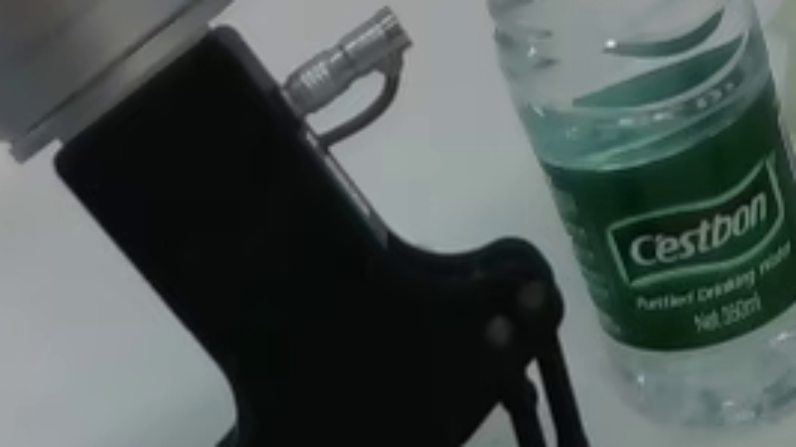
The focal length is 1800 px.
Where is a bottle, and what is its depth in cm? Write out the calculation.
Location: (633, 58)
Edges: (523, 120), (763, 40)
Apparent span = √((763 − 523)² + (120 − 40)²) = 253 px
Physical span ≈ 5.8 cm
Distance from the camera = focal length × physical span ÷ apparent span = 1800 × 5.8 ÷ 253 = 41.3 cm
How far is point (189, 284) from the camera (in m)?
0.340
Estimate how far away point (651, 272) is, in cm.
42.9
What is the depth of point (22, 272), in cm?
68.0
